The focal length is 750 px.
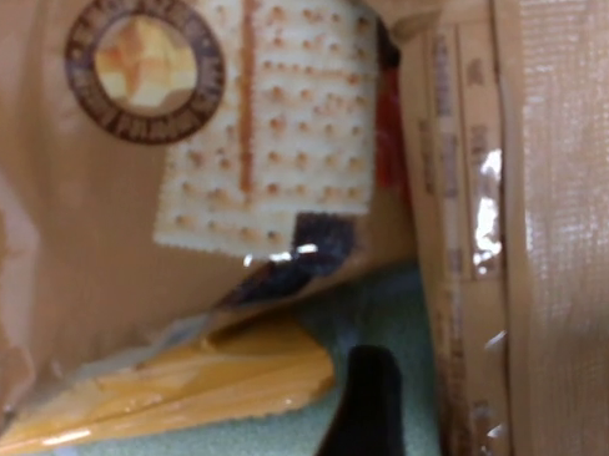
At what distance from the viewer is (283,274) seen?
0.10m

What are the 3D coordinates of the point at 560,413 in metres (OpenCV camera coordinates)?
(0.033, 0.024, 0.097)

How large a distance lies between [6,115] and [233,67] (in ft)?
0.09

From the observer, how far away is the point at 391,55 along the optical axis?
0.10m

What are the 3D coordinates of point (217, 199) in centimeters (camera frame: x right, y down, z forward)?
(-1.1, -0.3, 9.3)

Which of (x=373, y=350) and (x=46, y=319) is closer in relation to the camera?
(x=46, y=319)

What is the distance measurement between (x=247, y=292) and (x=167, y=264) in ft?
0.04

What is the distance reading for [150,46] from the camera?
92 mm

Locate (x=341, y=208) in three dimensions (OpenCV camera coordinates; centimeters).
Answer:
(0.5, -0.3, 9.8)

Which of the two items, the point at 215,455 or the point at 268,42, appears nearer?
the point at 268,42

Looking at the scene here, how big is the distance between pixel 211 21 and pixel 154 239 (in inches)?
1.10

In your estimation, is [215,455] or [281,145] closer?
[281,145]

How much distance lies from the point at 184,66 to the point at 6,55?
2.0cm

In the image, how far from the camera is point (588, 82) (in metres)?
0.09

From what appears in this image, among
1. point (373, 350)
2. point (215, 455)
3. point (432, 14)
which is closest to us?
point (432, 14)

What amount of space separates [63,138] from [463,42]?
0.159 ft

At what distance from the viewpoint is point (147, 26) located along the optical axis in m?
0.09

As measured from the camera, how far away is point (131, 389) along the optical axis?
0.10 meters

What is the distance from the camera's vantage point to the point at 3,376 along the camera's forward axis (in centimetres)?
8.9

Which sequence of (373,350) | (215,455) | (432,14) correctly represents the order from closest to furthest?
(432,14) < (373,350) < (215,455)

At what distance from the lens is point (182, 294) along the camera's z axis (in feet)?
0.30

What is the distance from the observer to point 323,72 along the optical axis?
3.81 inches

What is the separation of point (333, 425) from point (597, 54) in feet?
0.18
